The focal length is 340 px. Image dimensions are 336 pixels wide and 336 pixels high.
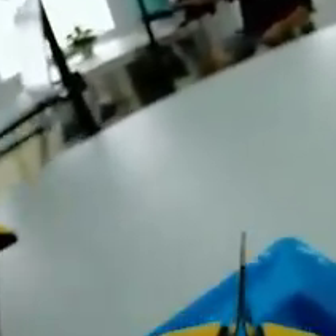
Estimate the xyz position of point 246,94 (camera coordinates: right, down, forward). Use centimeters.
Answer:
(14.5, -13.9, 61.6)

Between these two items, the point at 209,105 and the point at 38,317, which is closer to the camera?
the point at 38,317

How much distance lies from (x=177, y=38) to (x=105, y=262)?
6.578 feet

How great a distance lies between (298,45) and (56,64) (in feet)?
2.114

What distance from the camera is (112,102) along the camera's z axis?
2809mm

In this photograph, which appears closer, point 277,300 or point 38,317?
point 277,300

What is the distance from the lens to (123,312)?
10.92 inches

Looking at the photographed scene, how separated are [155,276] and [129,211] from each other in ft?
0.416

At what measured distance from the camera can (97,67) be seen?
6.690ft

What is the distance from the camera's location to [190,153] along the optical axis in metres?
0.486

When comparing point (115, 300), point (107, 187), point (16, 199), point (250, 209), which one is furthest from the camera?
point (16, 199)

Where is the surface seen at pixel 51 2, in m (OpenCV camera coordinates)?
(-1.470, -1.915, 3.534)

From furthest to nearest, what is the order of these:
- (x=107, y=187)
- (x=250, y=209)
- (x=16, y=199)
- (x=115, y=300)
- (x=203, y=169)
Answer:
(x=16, y=199), (x=107, y=187), (x=203, y=169), (x=250, y=209), (x=115, y=300)

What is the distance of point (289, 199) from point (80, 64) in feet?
7.993

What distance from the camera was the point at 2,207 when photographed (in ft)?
1.929

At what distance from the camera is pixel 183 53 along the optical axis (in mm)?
2202

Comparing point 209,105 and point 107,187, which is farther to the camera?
point 209,105

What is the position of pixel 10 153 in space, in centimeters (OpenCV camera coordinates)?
(-200.7, -16.4, 395.3)

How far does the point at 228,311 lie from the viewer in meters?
0.198

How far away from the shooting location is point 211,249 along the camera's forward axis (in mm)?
306

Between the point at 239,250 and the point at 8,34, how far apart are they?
4126 mm

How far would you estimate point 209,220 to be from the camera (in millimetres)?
342

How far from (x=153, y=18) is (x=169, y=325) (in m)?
1.842
